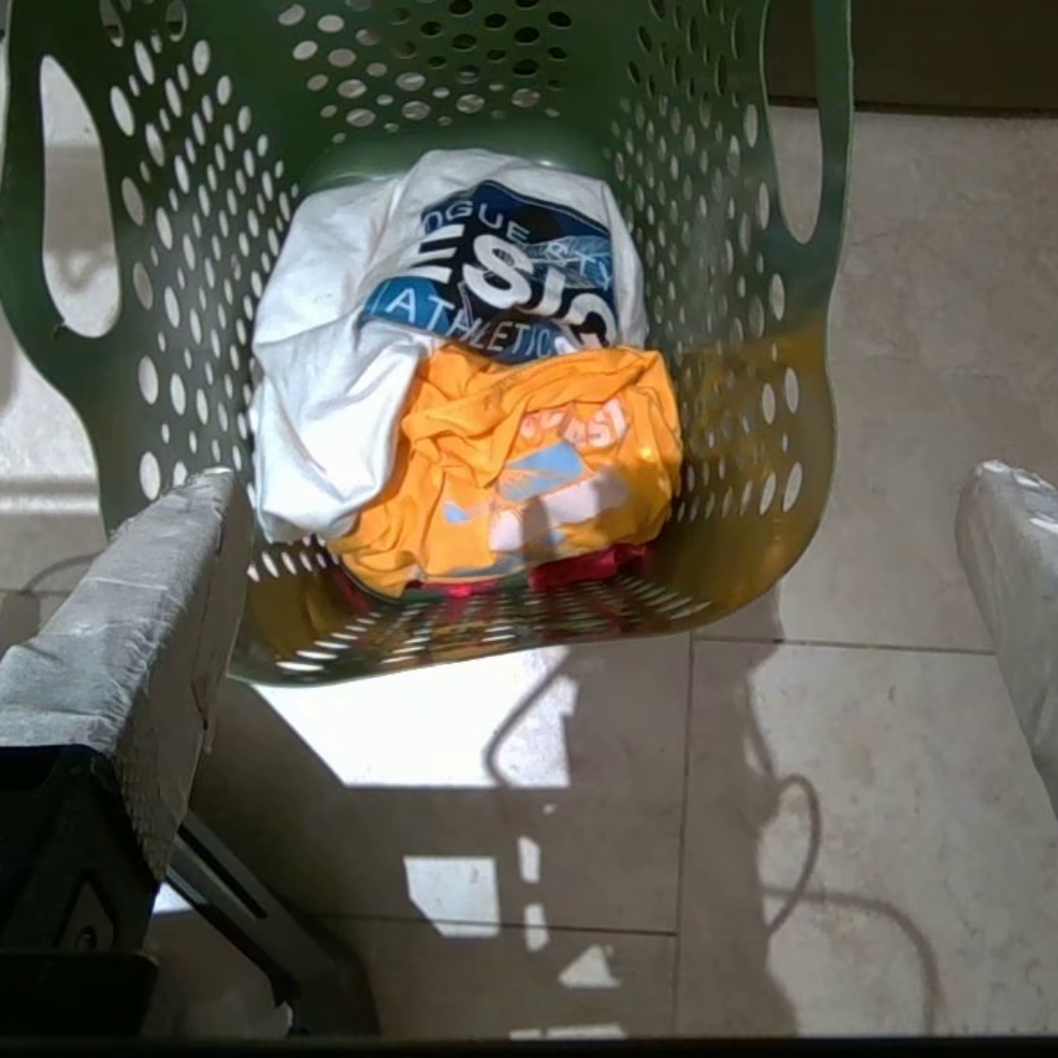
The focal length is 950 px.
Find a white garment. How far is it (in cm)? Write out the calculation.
Position in the image: (469, 252)
Endpoints: (248, 412), (607, 187)
Span in the image = sqrt((607 - 248)^2 + (412 - 187)^2) = 424 px
Real span ≈ 23.6 cm
Distance = focal length * real span / span in the image = 950 * 23.6 / 424 = 52.9 cm
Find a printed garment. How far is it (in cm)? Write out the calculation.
Position in the image: (534, 482)
Endpoints: (482, 356), (519, 572)
Span in the image = sqrt((519 - 482)^2 + (572 - 356)^2) = 219 px
Real span ≈ 12.1 cm
Distance = focal length * real span / span in the image = 950 * 12.1 / 219 = 52.5 cm
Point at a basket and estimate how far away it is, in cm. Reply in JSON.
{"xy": [272, 100], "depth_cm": 55.6}
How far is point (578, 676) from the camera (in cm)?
64.9
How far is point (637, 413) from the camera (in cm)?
52.6
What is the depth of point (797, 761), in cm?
64.7
